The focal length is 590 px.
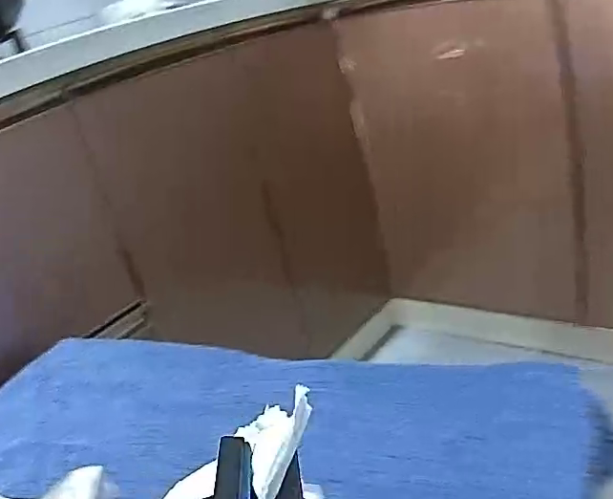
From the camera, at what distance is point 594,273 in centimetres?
103.5

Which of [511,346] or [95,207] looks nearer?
[95,207]

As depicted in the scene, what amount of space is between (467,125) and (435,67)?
12.3cm

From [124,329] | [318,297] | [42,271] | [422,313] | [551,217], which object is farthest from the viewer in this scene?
[422,313]

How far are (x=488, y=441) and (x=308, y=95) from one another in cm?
85.1

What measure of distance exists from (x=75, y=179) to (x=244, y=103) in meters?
0.342

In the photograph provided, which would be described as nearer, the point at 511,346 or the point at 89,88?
the point at 89,88

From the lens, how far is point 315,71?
1.113m

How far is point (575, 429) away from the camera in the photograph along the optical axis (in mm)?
359

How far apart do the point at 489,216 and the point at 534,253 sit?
115mm

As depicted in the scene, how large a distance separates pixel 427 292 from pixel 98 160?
80.9 centimetres

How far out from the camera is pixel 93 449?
18.23 inches

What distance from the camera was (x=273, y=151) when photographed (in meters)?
1.038

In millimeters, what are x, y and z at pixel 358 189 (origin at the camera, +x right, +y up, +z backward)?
(110, 126, -1241)

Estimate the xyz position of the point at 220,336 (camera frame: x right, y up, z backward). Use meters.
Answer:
(-0.143, -0.145, -0.966)

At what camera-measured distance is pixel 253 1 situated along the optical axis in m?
0.961

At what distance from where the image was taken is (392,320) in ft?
4.543

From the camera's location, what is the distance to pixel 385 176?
123.8cm

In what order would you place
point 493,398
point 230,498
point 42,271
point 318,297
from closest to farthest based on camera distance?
point 230,498 → point 493,398 → point 42,271 → point 318,297

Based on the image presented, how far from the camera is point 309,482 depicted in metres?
0.381

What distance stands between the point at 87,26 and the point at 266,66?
61.4cm

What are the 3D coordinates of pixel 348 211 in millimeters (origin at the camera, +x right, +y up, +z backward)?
(86, 78, -1220)

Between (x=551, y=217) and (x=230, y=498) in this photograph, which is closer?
(x=230, y=498)
